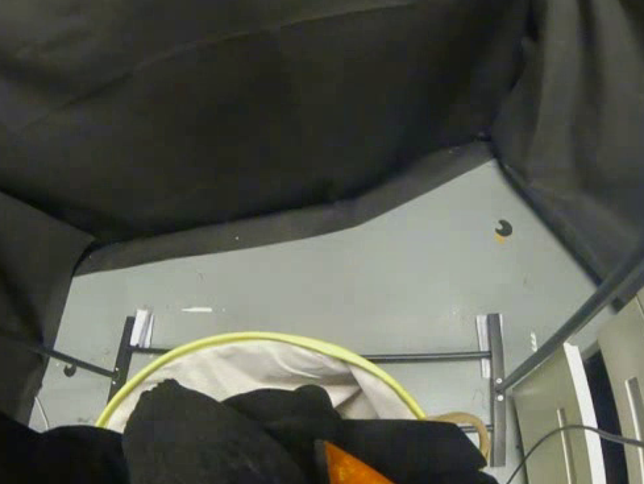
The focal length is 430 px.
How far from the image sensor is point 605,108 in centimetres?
68.0

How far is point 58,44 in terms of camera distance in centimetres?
56.5

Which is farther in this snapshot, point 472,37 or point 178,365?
point 472,37

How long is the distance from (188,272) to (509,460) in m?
0.83

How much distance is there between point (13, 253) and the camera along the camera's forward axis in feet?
2.79

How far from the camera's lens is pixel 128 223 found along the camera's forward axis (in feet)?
3.18

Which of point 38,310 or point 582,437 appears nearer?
point 582,437

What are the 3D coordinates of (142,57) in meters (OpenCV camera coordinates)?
(-0.310, -0.378, 0.635)

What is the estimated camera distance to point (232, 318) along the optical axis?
0.88 meters

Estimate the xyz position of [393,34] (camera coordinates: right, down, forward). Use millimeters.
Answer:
(133, -434, 686)

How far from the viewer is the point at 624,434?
1.142 ft

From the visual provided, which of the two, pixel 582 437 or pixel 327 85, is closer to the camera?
pixel 582 437

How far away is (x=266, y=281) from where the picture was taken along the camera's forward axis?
916 millimetres

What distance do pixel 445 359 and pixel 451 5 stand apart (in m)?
0.76

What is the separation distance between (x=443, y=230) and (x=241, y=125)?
0.51 m

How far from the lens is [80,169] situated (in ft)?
2.62

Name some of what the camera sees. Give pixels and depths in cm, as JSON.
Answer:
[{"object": "laundry hamper", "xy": [264, 343], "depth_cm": 39.0}]

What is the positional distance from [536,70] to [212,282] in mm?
924
